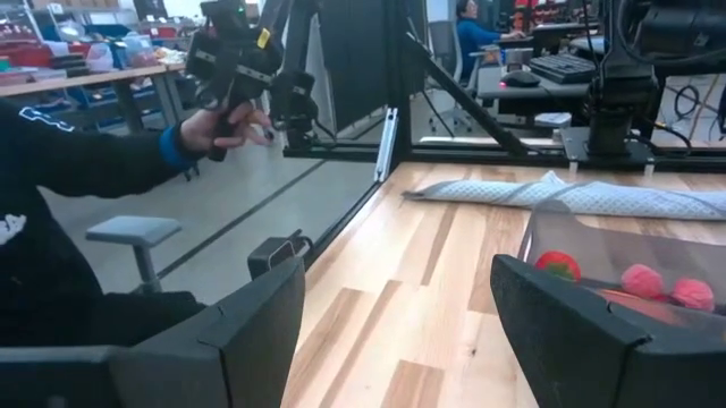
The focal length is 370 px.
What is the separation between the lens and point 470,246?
442mm

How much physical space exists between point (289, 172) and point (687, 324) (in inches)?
127.98

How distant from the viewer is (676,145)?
2.038 feet

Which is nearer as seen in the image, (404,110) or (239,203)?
(404,110)

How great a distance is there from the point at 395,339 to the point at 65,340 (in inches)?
18.15

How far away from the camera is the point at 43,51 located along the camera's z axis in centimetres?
232.4

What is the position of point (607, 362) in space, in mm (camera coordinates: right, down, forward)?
(42, 27, 63)

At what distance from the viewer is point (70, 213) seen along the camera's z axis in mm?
2901

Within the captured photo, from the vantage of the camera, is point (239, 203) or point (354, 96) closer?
point (239, 203)

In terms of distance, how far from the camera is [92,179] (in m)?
0.536

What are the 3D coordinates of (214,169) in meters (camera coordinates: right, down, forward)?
(-1.469, -0.364, 3.621)

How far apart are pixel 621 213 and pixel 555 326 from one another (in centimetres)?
48.7

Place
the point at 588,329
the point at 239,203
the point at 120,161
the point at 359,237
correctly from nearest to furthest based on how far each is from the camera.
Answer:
the point at 588,329
the point at 359,237
the point at 120,161
the point at 239,203

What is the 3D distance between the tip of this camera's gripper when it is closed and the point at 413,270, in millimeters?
309

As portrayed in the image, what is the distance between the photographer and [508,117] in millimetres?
1011

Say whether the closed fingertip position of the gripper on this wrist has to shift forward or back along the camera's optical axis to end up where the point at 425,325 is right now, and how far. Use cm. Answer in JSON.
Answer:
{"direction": "forward", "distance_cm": 22.3}

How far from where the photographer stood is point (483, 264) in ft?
1.336

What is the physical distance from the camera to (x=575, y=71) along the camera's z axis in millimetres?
975

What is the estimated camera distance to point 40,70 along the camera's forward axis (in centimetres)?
228.4

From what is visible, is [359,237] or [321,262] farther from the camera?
[359,237]

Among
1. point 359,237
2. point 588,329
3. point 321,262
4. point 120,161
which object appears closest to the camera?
point 588,329

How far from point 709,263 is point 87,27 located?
5.051 m

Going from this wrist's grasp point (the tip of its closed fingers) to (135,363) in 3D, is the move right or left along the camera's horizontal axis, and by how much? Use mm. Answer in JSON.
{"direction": "left", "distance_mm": 35}

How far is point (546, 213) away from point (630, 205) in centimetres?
19.9

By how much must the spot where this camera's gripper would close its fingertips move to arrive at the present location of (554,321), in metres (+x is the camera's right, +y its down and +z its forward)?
(0.029, 0.006, -0.033)

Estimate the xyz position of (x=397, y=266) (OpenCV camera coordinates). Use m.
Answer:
(0.038, 0.069, 0.418)

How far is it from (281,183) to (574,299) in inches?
123.04
